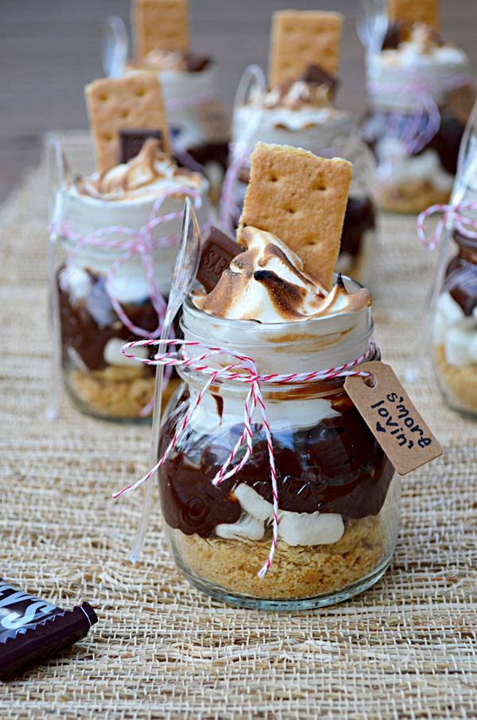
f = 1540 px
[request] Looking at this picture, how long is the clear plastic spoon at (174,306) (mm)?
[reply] about 123 mm
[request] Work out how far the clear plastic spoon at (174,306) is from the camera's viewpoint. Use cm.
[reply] about 52.7 cm
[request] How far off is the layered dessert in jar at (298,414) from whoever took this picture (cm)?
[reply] about 51.1 cm
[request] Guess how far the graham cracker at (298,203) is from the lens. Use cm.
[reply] about 53.4 cm
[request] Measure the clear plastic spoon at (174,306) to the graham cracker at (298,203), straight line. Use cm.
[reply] about 5.6 cm
